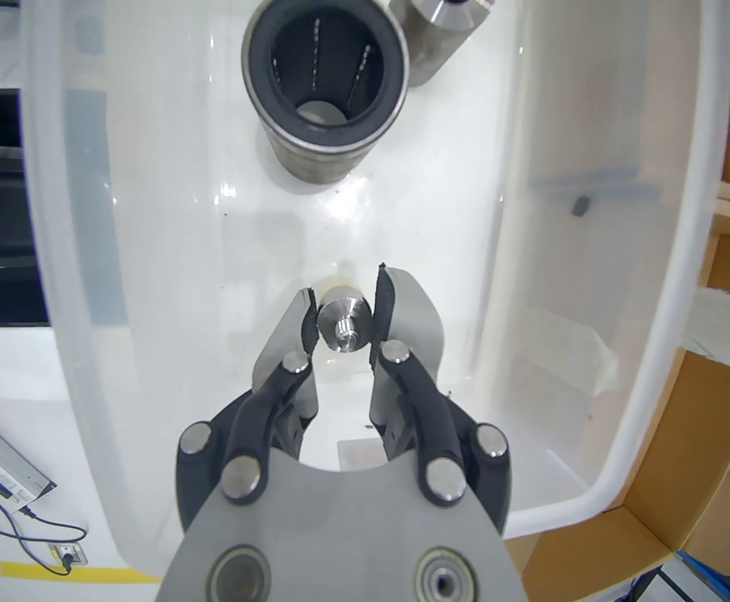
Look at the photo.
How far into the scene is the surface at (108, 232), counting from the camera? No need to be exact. 5 in
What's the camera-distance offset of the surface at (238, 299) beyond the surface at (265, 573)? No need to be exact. 5 in
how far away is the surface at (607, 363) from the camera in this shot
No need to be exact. 4 in
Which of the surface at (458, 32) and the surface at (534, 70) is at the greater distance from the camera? The surface at (534, 70)
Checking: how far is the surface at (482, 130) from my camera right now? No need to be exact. 6 in
